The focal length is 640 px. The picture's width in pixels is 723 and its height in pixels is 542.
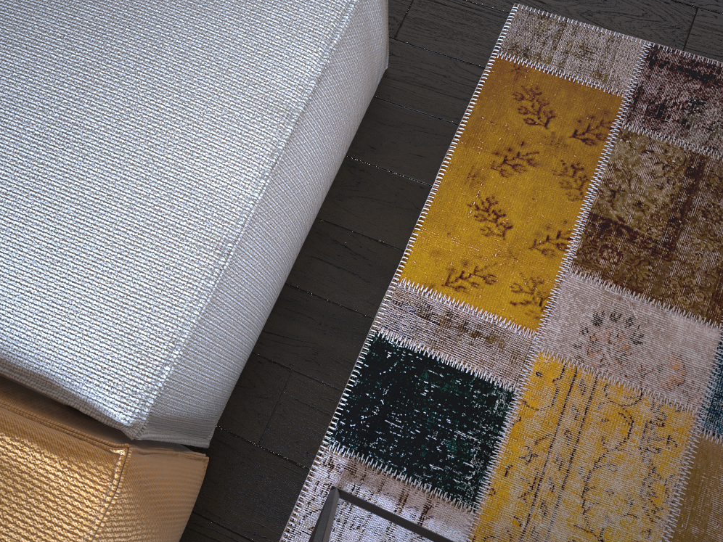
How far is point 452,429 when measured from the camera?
3.78 ft

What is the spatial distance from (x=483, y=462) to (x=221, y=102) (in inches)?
29.4

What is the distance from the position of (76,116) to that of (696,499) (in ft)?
3.85

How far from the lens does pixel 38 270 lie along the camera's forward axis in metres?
0.91

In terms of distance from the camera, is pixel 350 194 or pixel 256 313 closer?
pixel 256 313

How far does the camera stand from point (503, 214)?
1272mm

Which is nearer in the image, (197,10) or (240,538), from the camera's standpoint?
(197,10)

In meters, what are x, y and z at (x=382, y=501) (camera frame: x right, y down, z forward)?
(0.04, 0.40, 1.12)

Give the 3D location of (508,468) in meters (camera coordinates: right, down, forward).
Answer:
(0.26, 0.35, 1.13)

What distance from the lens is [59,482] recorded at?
32.3 inches

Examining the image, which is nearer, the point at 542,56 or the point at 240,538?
the point at 240,538

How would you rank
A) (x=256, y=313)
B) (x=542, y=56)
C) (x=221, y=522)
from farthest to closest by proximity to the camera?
(x=542, y=56)
(x=221, y=522)
(x=256, y=313)

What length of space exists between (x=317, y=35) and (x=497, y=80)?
0.50 m

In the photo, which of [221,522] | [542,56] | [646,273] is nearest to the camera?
[221,522]

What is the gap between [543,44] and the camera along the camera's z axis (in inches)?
54.5

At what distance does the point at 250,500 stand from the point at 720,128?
116cm

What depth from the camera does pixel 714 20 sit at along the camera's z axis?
138cm

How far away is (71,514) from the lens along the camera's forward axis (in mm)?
810

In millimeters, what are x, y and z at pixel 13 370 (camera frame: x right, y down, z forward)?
(-485, 139, 894)

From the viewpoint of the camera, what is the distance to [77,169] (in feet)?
3.07

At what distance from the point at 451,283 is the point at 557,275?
20 cm

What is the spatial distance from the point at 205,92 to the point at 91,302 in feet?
1.16

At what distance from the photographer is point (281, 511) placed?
114 cm
